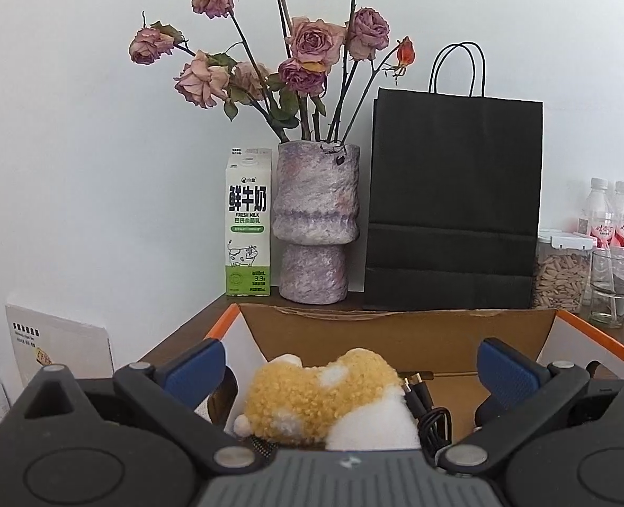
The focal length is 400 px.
Please report the distance between the lens and the box at (398,329). Answer in cm. Answer: around 36.2 centimetres
Please report the distance between the lens and the spot at pixel (599,149). Answer in cm. Answer: around 56.6 centimetres
Please report the distance between the lens and the spot at pixel (534,378). Answer in cm. Answer: around 9.3 centimetres
Please report the distance between the lens and the spot at pixel (127,228). Answer in cm. Answer: around 76.2 centimetres
